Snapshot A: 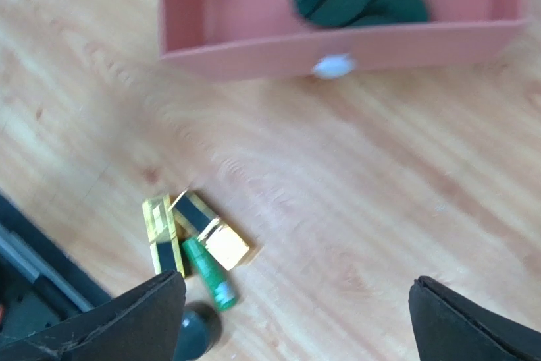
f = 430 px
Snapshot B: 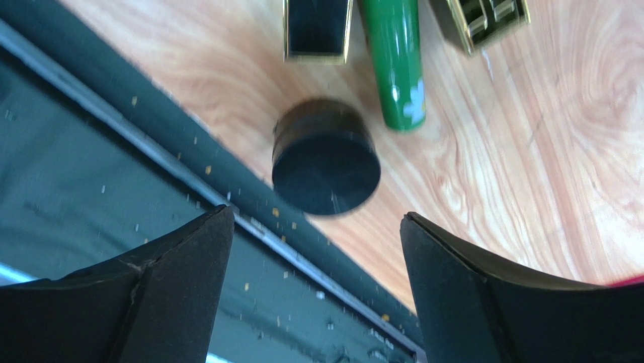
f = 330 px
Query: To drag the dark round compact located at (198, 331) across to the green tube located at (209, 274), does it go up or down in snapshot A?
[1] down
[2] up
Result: [2] up
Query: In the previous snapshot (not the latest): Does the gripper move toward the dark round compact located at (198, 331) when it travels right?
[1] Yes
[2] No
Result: [2] No
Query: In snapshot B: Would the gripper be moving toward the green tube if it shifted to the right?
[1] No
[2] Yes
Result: [2] Yes
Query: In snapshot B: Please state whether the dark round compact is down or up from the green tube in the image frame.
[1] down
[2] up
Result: [1] down
